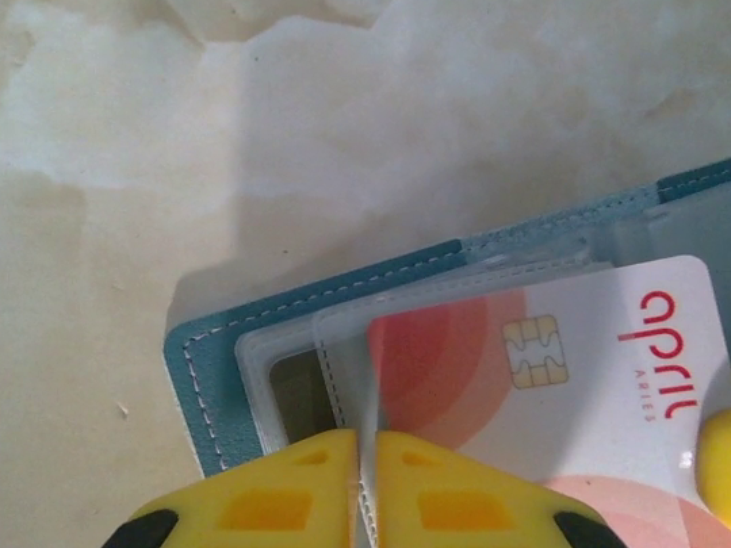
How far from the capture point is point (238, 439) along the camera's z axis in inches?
3.65

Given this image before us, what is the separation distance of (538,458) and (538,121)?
7.7 cm

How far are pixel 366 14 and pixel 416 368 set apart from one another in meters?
0.072

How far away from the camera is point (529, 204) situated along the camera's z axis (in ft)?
0.406

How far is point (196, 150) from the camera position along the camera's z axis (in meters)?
0.095

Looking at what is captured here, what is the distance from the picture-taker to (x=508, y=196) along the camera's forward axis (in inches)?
4.78

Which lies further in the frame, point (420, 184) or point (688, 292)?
point (420, 184)

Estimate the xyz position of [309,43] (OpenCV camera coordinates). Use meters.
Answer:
(-0.011, -0.045, 0.103)

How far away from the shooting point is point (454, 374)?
8.8cm

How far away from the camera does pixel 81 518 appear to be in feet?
0.287

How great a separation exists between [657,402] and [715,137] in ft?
0.340

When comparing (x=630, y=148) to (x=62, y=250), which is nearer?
(x=62, y=250)

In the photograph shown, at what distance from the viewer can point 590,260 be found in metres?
0.098

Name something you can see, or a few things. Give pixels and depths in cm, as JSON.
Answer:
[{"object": "card holder", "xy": [207, 356], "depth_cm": 9.2}, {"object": "pink card", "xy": [586, 367], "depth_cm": 8.5}]

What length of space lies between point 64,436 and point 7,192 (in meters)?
0.040

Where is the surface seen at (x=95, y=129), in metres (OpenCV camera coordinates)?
(-0.045, -0.024, 0.088)

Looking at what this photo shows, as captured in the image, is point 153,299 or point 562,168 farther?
point 562,168

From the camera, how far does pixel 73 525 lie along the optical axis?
87 mm
